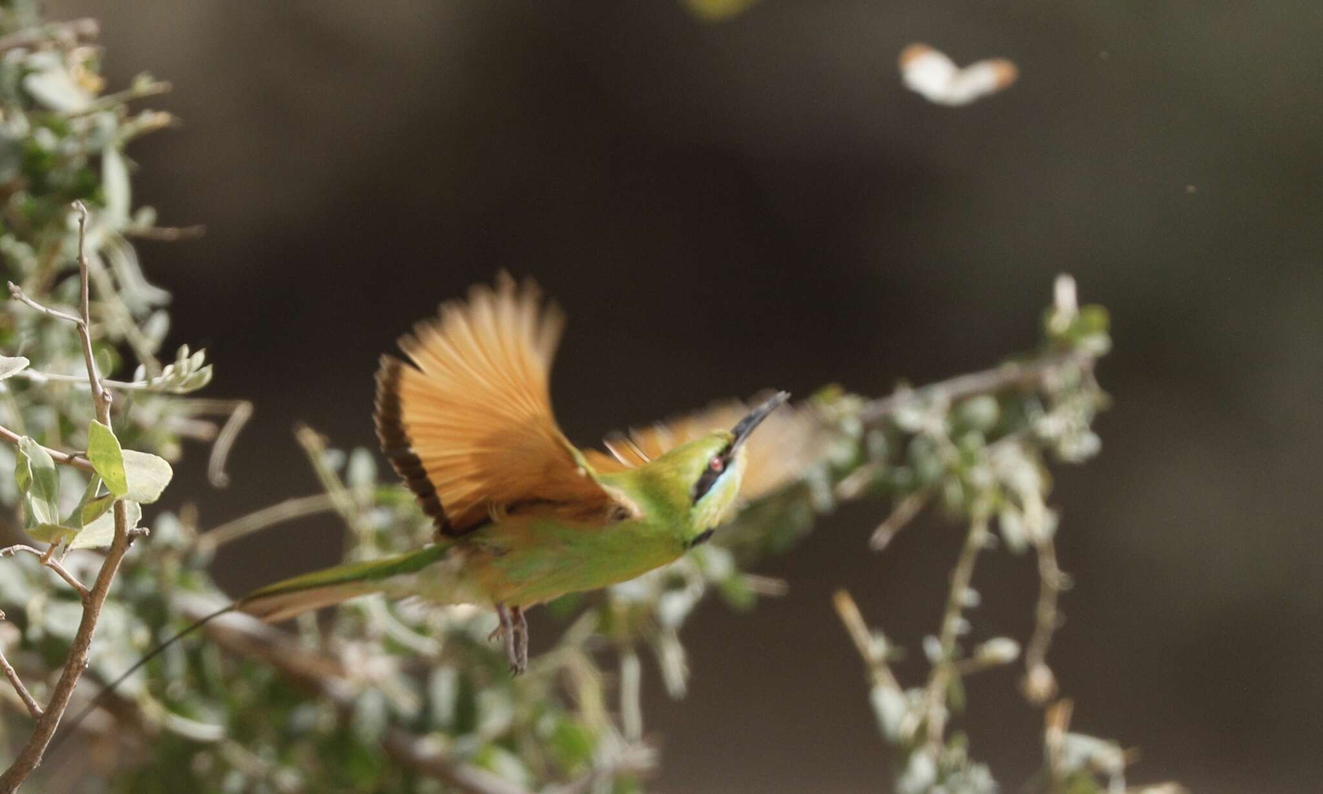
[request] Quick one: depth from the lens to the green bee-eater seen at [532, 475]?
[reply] 55.0cm
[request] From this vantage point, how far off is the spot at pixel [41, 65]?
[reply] 65.3cm
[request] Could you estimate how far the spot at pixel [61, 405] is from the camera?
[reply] 69.0cm
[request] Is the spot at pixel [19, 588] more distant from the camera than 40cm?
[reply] yes
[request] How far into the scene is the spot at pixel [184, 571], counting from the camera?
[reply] 76.9cm
